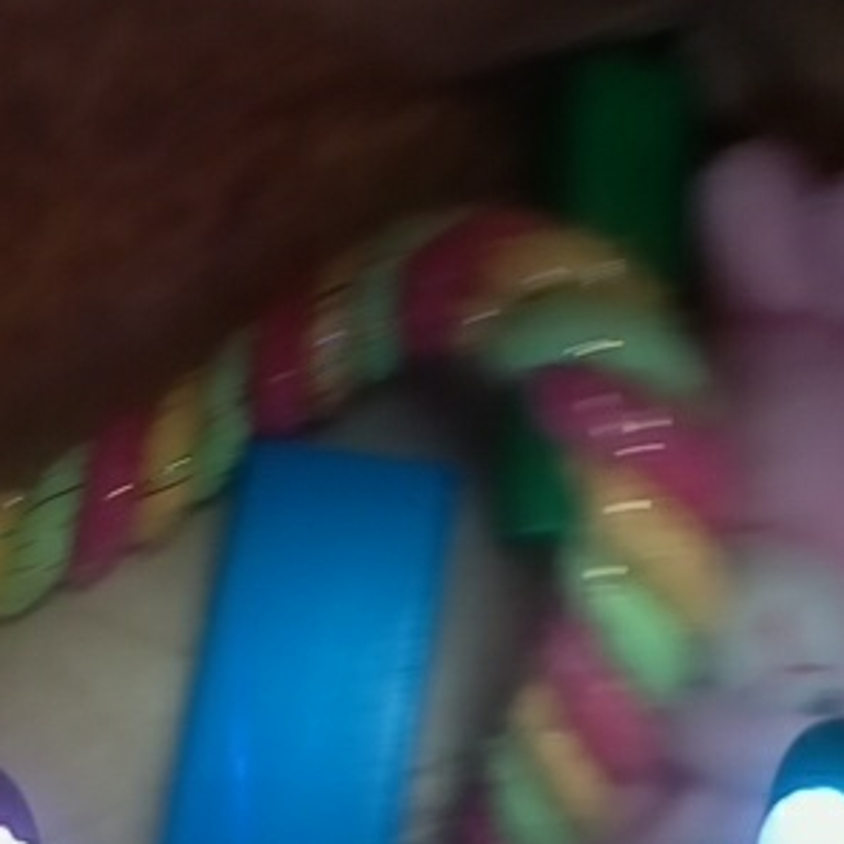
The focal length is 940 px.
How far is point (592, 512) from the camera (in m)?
0.106
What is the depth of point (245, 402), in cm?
13.6
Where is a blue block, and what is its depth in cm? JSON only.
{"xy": [314, 672], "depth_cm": 12.7}
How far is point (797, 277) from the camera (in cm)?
11.9
